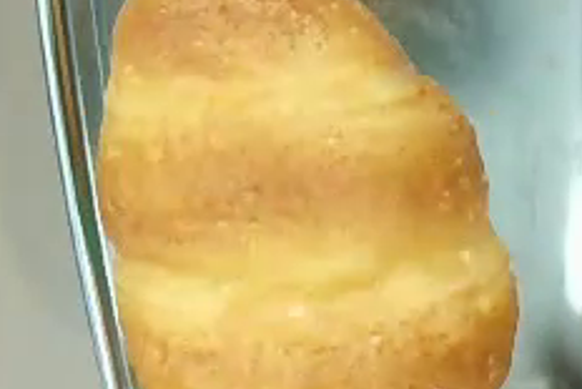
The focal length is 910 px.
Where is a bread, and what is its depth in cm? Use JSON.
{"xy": [319, 302], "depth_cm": 8.8}
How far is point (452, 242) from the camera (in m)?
0.10
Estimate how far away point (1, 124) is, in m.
0.21
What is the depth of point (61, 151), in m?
0.15
